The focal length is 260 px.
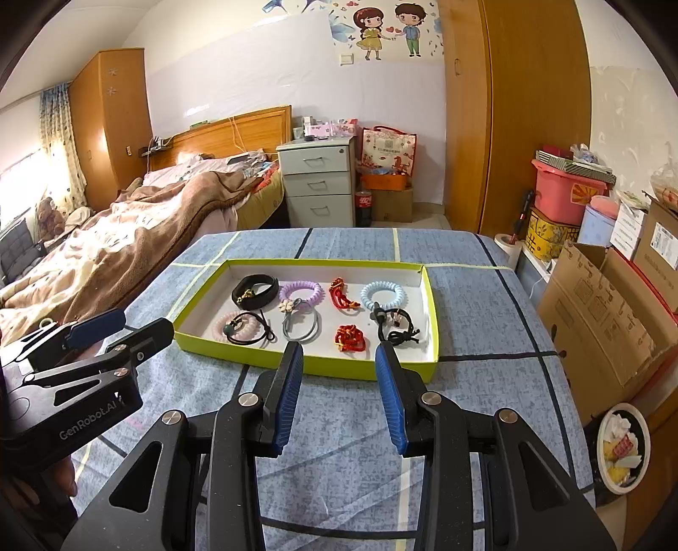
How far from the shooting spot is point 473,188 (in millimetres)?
1003

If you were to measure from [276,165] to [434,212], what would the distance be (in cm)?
114.3

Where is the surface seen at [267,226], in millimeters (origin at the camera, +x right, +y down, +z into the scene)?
(-376, -313, 1347)

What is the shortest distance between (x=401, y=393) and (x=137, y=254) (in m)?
0.79

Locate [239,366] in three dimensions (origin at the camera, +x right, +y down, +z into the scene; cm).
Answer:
(-9.9, 8.3, 24.1)

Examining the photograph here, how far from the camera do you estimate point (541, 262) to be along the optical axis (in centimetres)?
79.6

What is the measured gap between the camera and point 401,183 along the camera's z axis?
1505mm

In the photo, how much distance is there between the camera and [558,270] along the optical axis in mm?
515

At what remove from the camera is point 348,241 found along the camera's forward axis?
42.4 cm

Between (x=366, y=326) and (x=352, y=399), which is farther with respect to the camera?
(x=366, y=326)

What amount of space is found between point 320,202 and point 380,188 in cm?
41.0

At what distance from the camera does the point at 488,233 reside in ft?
3.27

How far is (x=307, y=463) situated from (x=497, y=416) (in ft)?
0.51

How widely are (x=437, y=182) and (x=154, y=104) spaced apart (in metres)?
2.57

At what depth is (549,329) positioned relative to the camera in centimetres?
55.2

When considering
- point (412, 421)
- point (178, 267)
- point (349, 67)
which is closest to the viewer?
point (412, 421)

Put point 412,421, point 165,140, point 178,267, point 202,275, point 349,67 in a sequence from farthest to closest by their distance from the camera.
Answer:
point 165,140
point 349,67
point 178,267
point 202,275
point 412,421

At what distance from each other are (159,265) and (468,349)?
0.74m

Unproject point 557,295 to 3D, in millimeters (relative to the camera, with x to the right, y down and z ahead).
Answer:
(599, 30, 521)

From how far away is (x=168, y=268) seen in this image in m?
0.41

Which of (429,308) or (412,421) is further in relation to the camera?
(429,308)

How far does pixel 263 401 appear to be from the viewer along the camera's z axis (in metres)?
0.08

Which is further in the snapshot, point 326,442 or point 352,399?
point 352,399
